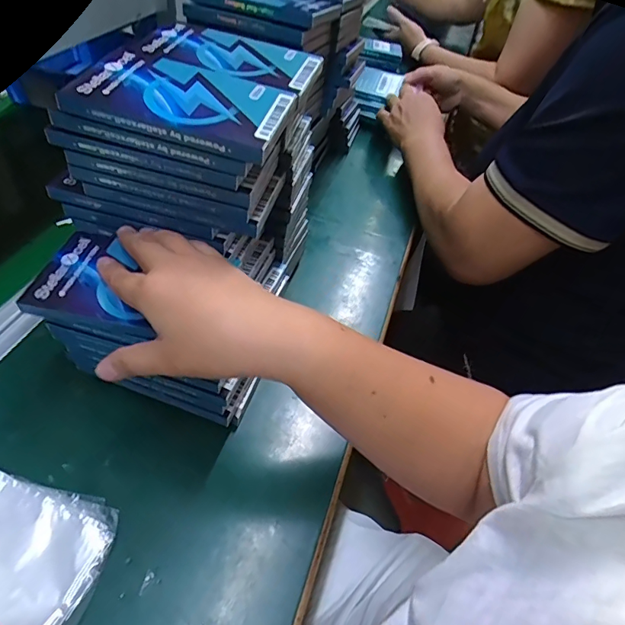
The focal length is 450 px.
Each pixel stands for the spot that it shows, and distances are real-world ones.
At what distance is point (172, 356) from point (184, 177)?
125 mm

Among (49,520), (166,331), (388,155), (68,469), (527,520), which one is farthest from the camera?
(388,155)

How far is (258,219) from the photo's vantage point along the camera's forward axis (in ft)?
1.078

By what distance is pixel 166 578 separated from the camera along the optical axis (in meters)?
0.287

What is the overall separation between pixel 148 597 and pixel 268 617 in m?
0.076

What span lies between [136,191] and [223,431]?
0.638 ft

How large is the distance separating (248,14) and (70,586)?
1.601ft

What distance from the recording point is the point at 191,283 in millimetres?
257

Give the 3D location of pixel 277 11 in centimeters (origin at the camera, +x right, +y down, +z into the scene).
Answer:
(-3.3, -28.6, 42.6)

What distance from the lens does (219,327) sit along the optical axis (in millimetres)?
248

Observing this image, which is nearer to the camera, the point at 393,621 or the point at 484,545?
the point at 484,545

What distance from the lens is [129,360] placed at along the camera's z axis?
0.273 metres

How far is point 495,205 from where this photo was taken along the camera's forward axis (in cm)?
43.7

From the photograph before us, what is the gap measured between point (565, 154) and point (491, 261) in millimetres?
129

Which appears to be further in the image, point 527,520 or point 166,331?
point 166,331

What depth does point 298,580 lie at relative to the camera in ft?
0.985

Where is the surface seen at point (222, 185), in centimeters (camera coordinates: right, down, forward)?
(-6.0, -8.5, 29.9)

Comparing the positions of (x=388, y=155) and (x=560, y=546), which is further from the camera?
(x=388, y=155)

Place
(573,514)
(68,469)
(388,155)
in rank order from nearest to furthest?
(573,514) < (68,469) < (388,155)

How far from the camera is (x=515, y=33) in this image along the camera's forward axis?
2.850 feet

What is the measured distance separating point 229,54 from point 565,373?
63.9 cm

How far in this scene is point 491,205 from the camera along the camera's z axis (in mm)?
438

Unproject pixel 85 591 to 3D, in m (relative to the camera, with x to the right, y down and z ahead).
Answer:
(-0.137, 0.169, 0.272)
